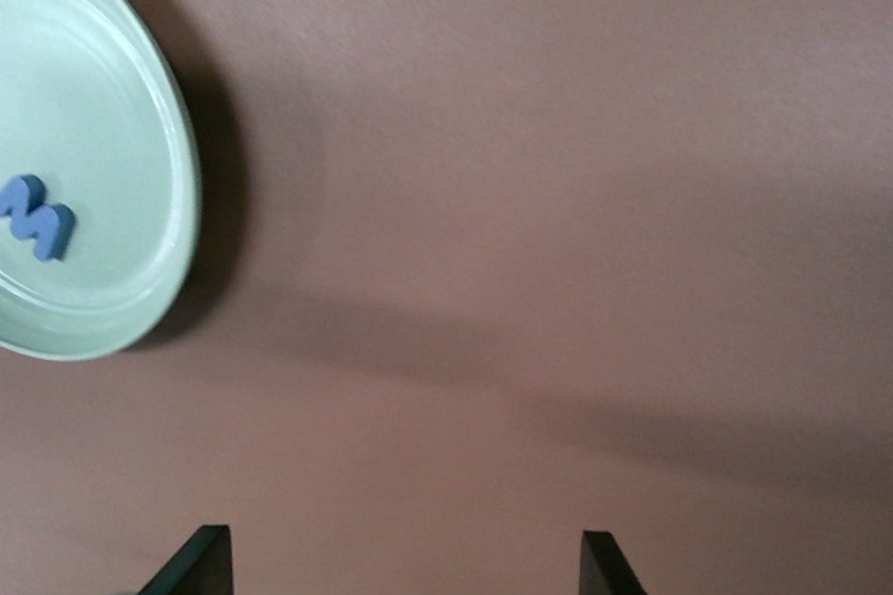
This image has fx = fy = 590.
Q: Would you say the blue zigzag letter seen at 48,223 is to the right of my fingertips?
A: no
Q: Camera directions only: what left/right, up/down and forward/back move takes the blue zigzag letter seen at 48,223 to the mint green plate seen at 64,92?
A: 0.020m right, 0.057m up, 0.018m back
